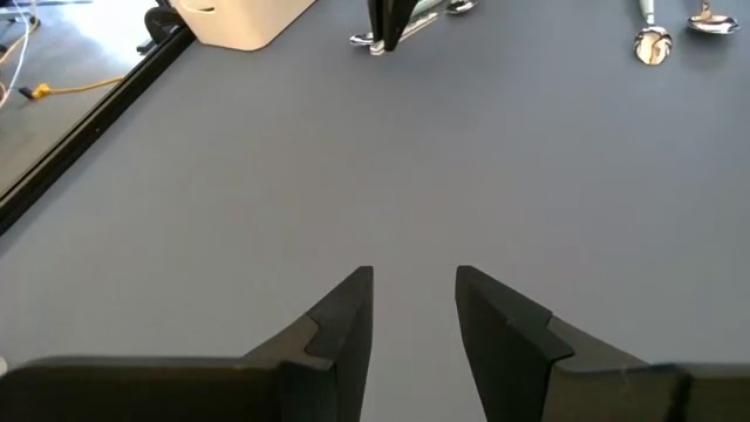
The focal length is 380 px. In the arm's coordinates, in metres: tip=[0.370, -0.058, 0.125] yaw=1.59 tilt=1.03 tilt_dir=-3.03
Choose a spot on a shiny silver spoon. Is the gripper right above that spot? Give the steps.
Shiny silver spoon: pixel (652, 39)
Spot straight below the gripper: (431, 391)
Offset right in the picture ≈ 0.227 m
Offset up in the picture ≈ 0.286 m
Picture right, in the arm's axes = (cos(yaw), sin(yaw)) = (cos(1.59), sin(1.59)) = (-0.019, 1.000)
Picture up, in the arm's axes = (-sin(yaw), cos(yaw)) = (-1.000, -0.019)
Move = offset right × picture right + offset up × picture up = 0.227 × (-0.019, 1.000) + 0.286 × (-1.000, -0.019) = (-0.290, 0.222) m
Target = tip + move = (0.370, -0.058) + (-0.290, 0.222) = (0.080, 0.164) m
Distance to move = √((-0.290)² + 0.222²) = 0.365 m
Lined up (within 0.02 m)? 0.365 ≥ 0.02, so no
